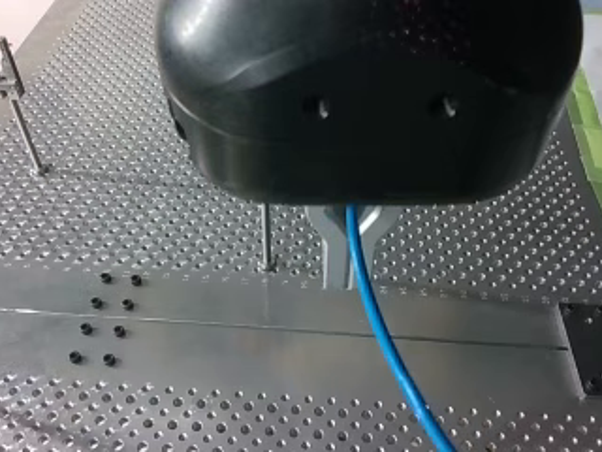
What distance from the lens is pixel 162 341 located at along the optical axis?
524 mm

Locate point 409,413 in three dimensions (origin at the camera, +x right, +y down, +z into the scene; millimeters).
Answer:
(92, 159, 481)

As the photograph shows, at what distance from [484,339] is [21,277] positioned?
455mm

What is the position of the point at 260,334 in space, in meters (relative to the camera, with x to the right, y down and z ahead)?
(-0.038, 0.102, 0.533)

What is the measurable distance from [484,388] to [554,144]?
1.262 ft

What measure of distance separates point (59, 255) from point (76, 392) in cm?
16.5

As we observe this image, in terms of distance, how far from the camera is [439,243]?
61.7cm

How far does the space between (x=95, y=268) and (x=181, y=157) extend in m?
0.19

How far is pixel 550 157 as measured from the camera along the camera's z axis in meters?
0.72

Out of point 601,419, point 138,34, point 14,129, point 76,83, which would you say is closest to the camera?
point 601,419

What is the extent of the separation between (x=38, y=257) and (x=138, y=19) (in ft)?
1.66

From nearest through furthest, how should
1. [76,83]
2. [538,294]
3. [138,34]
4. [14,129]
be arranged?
[538,294]
[14,129]
[76,83]
[138,34]

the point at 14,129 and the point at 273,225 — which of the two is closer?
the point at 273,225

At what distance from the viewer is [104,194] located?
656mm

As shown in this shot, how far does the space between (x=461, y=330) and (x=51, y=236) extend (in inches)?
17.03

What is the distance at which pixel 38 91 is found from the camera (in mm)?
795

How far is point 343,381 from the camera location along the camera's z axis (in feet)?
1.65

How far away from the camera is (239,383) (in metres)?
0.50

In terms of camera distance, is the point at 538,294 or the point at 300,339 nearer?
the point at 300,339

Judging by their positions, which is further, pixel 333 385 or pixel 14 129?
pixel 14 129

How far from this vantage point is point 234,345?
1.718ft

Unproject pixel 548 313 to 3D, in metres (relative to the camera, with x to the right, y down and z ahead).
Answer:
(0.242, 0.086, 0.557)

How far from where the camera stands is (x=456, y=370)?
1.677 feet
